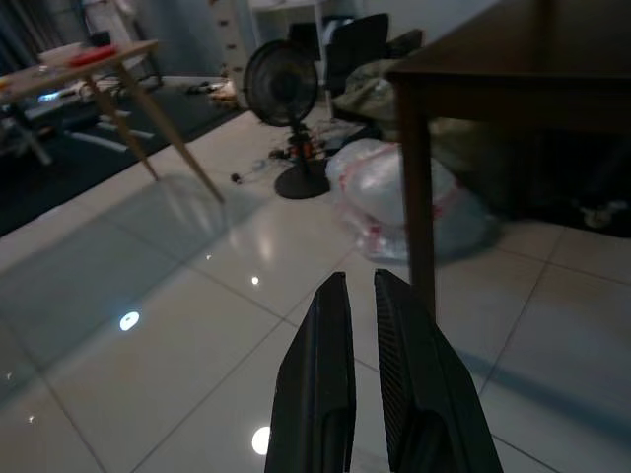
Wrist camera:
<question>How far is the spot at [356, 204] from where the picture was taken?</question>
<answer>127.6 centimeters</answer>
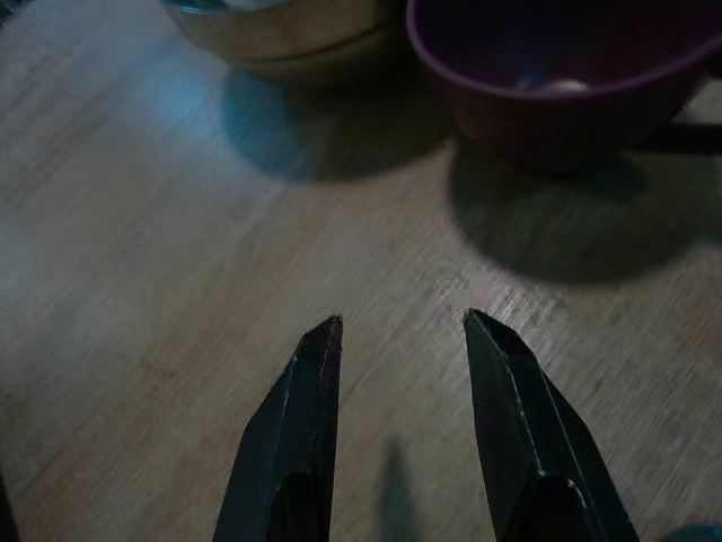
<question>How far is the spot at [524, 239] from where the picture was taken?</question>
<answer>16.8 centimeters</answer>
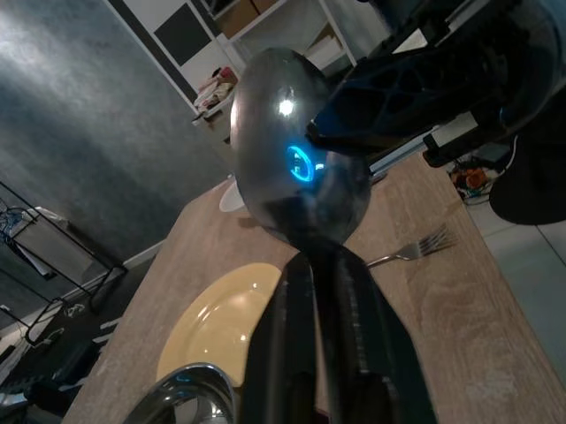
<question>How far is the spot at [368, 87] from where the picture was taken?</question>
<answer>12.1 centimeters</answer>
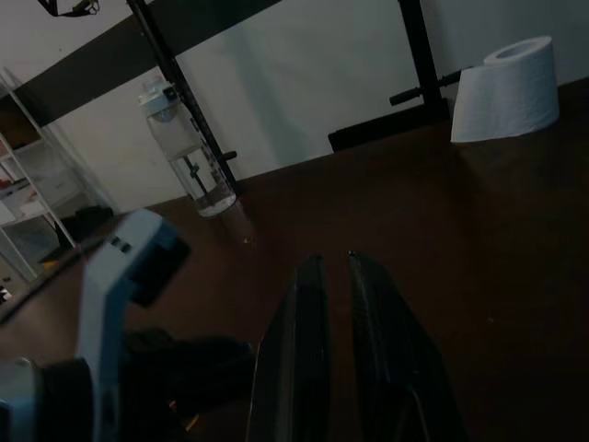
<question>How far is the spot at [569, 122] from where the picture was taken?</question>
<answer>41.8 centimeters</answer>
